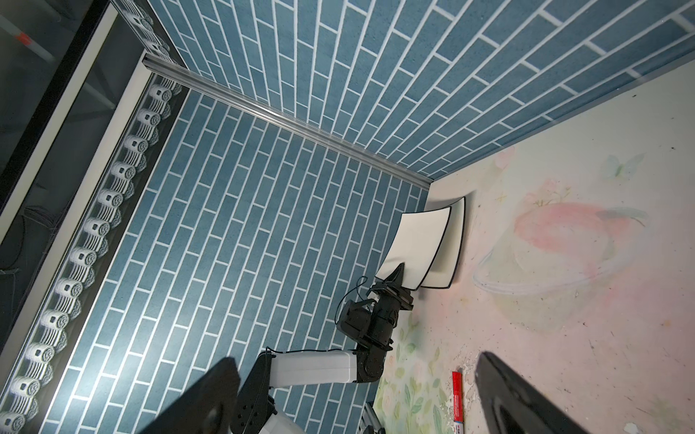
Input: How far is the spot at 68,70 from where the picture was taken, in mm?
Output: About 1611 mm from the camera.
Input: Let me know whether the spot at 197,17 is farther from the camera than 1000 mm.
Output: no
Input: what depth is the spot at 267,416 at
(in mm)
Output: About 438 mm.
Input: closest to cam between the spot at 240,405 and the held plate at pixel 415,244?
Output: Closer: the spot at 240,405
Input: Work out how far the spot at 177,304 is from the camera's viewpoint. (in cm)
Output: Estimated at 70.2 cm.
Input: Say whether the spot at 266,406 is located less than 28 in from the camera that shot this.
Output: yes
